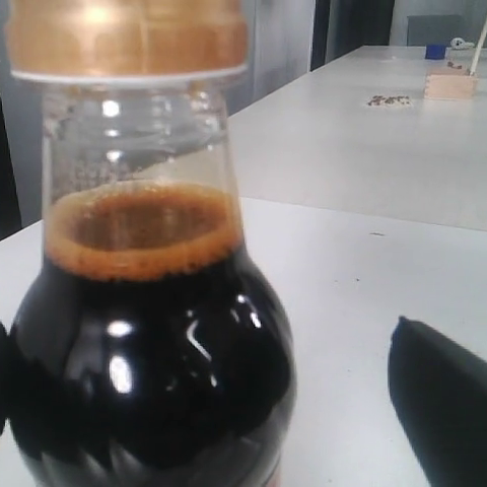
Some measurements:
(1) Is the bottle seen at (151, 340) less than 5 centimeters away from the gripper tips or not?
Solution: Yes.
